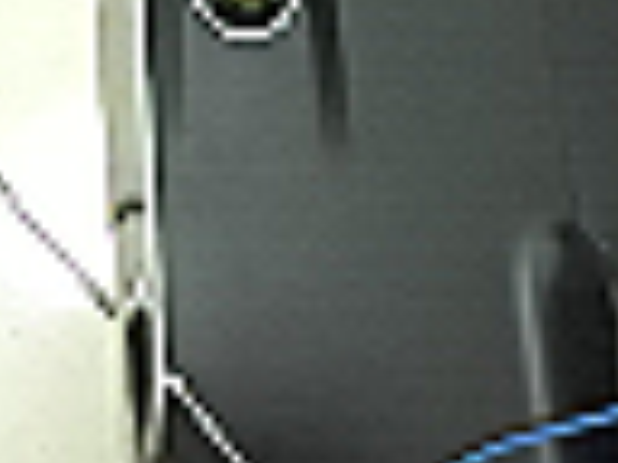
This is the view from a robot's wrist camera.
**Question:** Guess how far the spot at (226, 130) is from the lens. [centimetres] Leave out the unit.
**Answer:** 45.4

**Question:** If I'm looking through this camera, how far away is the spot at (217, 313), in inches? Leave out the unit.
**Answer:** 17.2

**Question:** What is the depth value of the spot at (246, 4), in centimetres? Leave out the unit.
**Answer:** 46.2

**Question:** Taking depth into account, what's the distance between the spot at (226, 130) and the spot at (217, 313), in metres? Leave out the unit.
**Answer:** 0.093

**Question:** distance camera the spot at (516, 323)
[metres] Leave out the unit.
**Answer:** 0.444

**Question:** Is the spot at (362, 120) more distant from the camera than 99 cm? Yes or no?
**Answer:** No.

